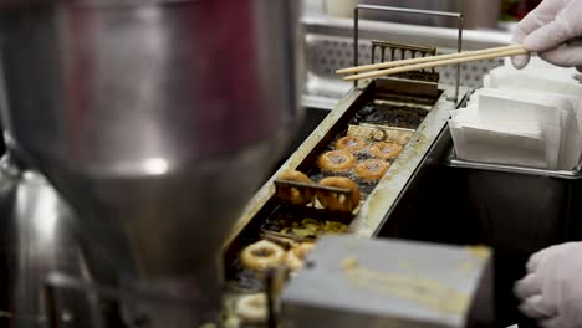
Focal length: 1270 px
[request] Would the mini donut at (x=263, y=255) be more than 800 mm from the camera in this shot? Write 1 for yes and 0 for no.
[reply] 1
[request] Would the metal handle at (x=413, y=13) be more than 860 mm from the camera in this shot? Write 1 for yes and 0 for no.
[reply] 1
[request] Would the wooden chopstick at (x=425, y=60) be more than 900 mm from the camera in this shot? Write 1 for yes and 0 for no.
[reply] 1
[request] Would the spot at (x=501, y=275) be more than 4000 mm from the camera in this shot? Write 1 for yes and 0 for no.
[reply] 0
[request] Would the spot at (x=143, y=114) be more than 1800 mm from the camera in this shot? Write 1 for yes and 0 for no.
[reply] 0
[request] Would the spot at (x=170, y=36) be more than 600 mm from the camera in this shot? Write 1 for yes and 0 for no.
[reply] 1
